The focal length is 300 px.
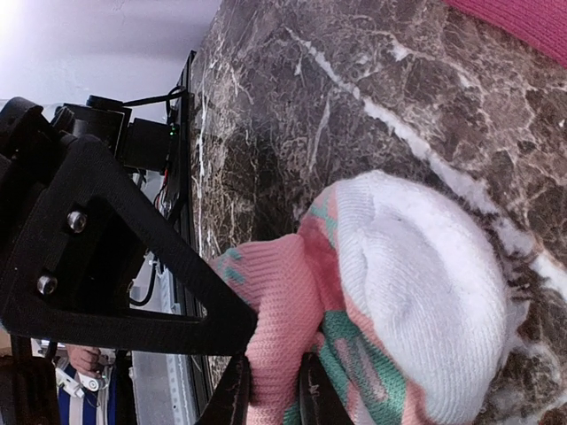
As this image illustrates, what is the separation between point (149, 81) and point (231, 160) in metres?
0.421

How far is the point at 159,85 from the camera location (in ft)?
1.733

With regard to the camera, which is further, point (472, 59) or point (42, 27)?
point (42, 27)

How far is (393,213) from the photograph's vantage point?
0.070 metres

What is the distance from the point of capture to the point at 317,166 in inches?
5.20

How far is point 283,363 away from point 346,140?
86 millimetres

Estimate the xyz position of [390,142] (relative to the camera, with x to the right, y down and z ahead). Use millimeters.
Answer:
(40, -24, 99)

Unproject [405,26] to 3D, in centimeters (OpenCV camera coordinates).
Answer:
(5.0, -7.2, 9.5)

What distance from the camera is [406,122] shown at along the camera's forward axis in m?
0.093

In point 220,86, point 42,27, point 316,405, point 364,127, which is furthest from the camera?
point 42,27

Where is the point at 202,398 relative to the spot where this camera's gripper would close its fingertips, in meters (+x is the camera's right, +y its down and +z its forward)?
(-0.060, 0.100, 0.118)

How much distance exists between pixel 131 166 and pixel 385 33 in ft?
1.052

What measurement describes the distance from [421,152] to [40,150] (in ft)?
0.385

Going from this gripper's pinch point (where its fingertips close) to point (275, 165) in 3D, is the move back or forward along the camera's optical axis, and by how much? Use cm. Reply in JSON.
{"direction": "forward", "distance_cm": 7.0}

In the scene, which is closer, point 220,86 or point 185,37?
point 220,86

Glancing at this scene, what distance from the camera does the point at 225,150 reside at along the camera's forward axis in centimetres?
23.3

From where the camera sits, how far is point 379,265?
0.212ft

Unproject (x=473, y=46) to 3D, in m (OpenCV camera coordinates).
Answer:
(0.062, -0.052, 0.071)

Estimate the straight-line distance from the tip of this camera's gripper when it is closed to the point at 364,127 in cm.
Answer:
9.2

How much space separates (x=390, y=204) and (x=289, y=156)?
0.088 metres

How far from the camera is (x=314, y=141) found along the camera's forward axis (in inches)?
5.36

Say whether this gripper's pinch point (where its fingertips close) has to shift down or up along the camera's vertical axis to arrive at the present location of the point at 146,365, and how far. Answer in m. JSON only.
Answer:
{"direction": "down", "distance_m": 0.188}

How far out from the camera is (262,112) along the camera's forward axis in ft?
0.615

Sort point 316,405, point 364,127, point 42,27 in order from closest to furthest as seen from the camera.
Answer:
point 316,405, point 364,127, point 42,27

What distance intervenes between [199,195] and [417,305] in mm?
240

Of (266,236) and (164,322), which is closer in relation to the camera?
(164,322)

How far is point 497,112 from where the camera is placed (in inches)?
2.56
